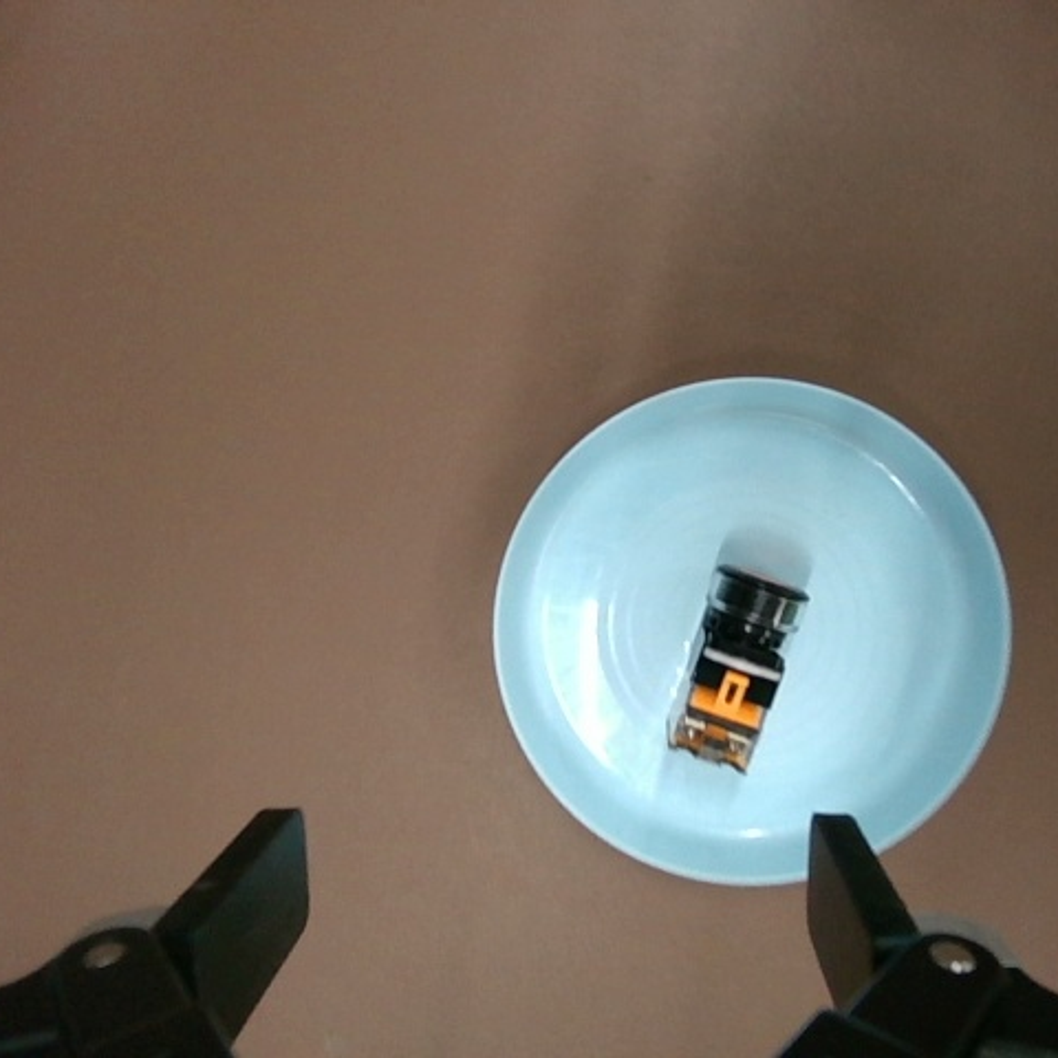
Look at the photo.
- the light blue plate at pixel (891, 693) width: 186 millimeters.
